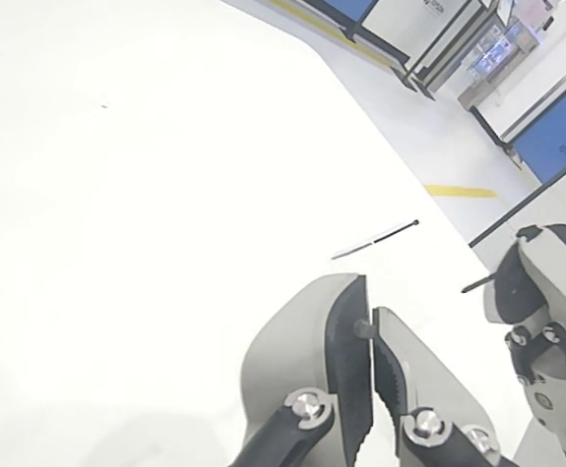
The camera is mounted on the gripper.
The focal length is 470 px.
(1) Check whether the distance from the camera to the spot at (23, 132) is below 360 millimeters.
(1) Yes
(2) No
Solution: (1)
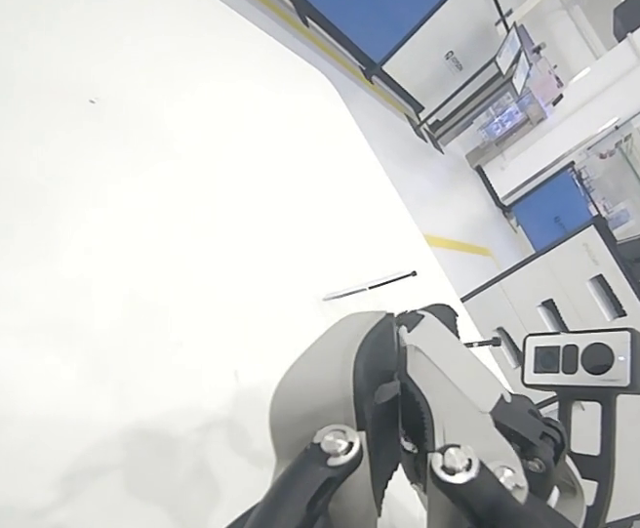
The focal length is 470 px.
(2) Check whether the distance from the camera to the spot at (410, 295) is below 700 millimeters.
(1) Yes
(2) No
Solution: (1)
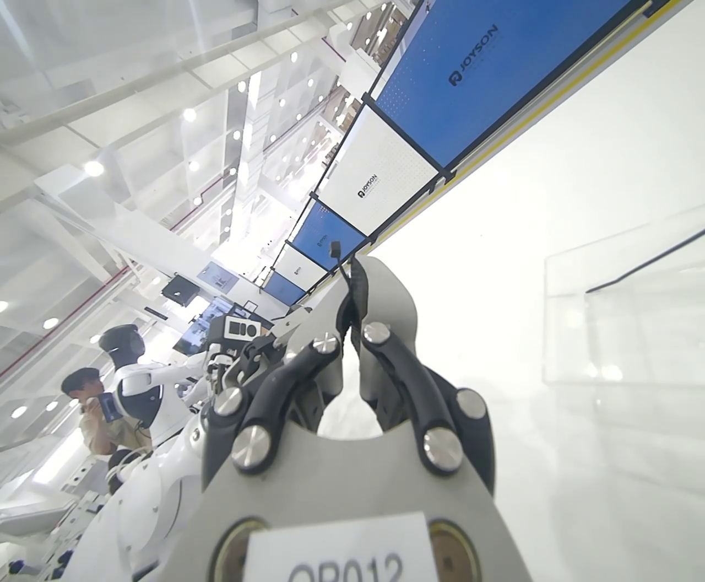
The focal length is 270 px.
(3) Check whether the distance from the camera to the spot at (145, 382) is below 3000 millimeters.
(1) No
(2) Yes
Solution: (2)
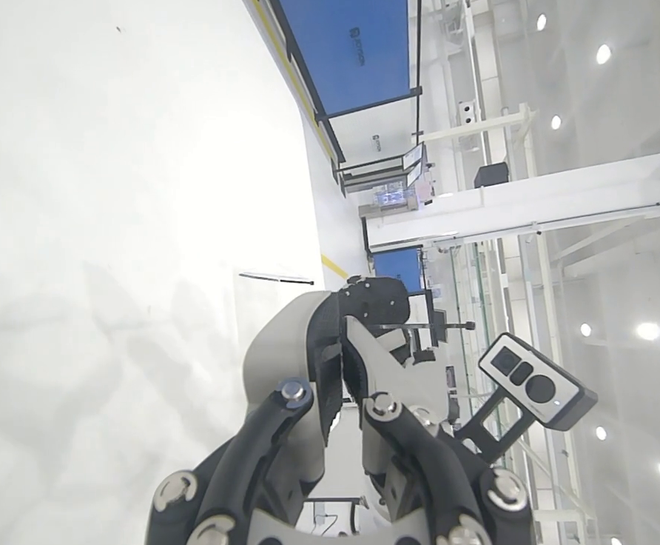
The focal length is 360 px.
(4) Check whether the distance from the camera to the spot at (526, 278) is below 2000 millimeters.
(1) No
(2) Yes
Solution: (1)
